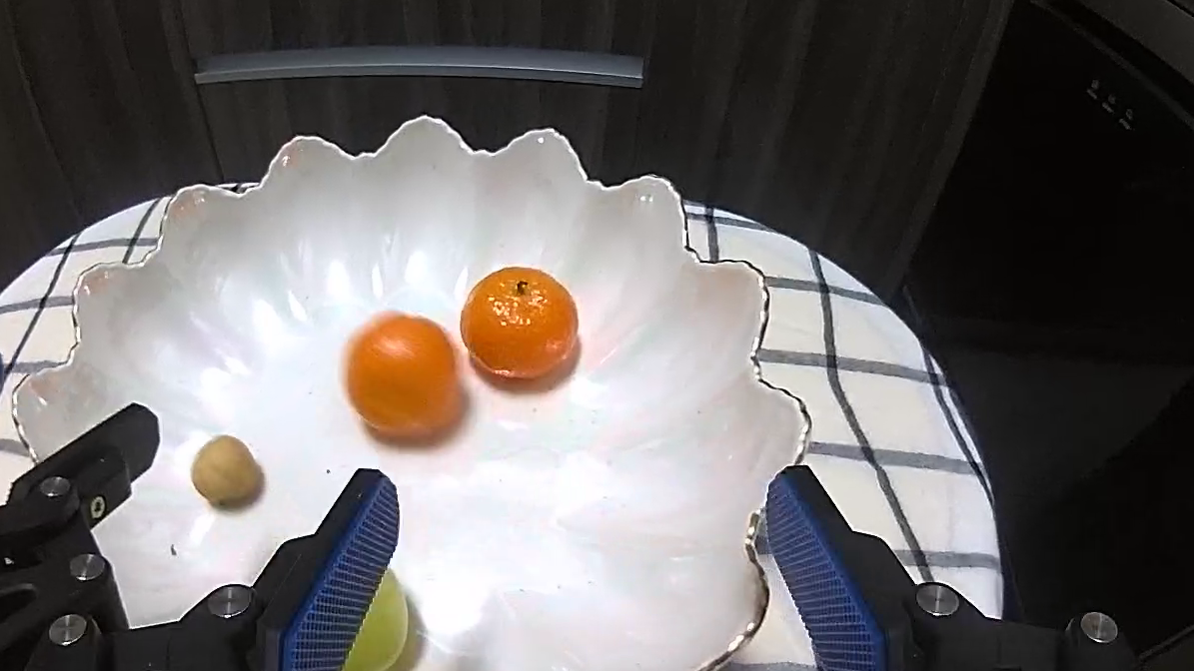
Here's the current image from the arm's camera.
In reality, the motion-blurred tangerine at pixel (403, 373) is 4.5 cm wide.
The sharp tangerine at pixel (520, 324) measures 4.8 cm across.
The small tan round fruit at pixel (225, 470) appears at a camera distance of 20.1 cm.
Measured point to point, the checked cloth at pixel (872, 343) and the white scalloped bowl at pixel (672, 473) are 15.0 cm apart.
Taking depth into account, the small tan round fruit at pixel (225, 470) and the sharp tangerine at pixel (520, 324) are 13.0 cm apart.
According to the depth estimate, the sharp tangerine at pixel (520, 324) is 23.9 cm from the camera.
